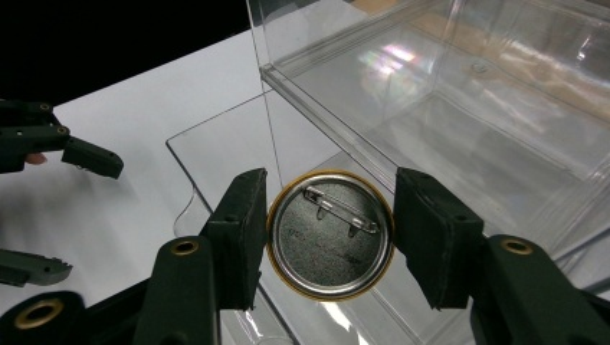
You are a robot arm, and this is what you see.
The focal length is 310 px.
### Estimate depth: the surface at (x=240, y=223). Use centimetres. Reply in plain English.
The surface at (x=240, y=223) is at a depth of 6.7 centimetres.

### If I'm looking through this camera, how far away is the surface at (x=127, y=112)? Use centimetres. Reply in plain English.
The surface at (x=127, y=112) lies at roughly 32.9 centimetres from the camera.

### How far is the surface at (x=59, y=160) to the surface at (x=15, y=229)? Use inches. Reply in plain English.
The surface at (x=59, y=160) and the surface at (x=15, y=229) are 2.8 inches apart.

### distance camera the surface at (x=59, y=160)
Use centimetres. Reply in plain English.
From where the picture was taken, the surface at (x=59, y=160) is about 29.1 centimetres away.

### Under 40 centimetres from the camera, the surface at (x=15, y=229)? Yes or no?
yes

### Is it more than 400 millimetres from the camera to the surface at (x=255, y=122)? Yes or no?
no

